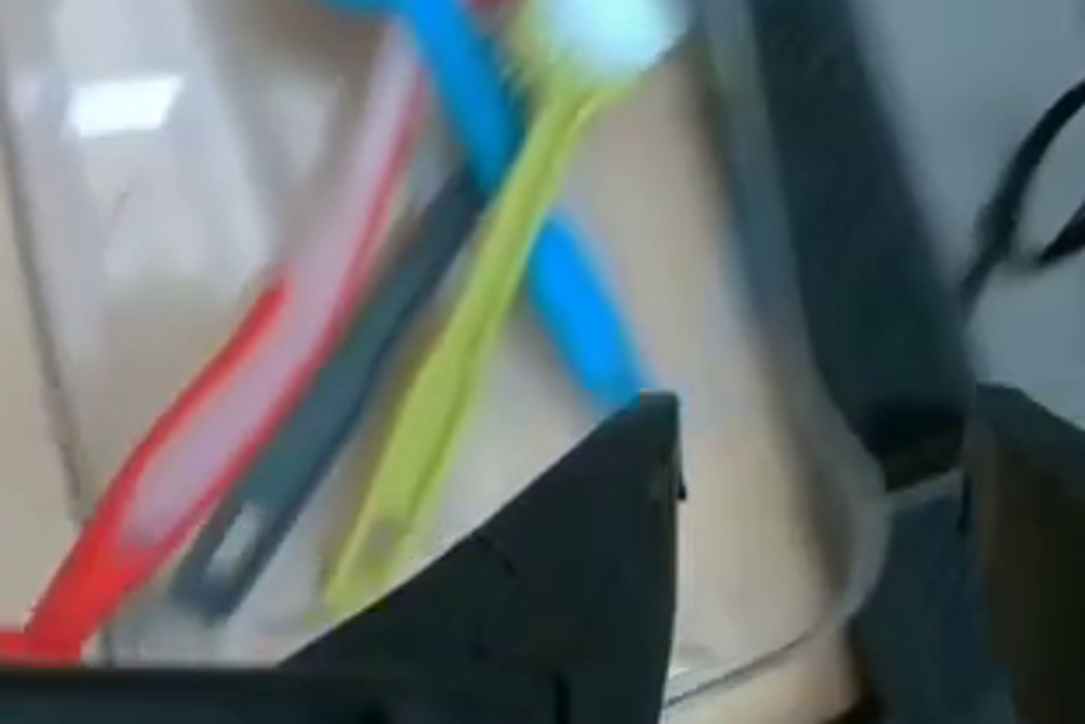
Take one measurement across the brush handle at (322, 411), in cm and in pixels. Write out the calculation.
Real size ≈ 14.0 cm
Edge pixels: (194, 610), (474, 179)
Size in pixels = sqrt((474 - 194)^2 + (610 - 179)^2) = 514 px
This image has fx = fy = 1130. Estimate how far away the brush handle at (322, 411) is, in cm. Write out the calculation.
Distance from the camera = focal length * real size / size in pixels = 1130 * 14.0 / 514 = 30.8 cm
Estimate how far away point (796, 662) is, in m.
0.381
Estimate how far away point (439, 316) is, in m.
0.329
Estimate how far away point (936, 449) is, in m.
0.387
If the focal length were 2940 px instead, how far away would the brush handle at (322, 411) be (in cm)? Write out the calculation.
Distance from the camera = focal length * real size / size in pixels = 2940 * 14.0 / 514 = 80.1 cm
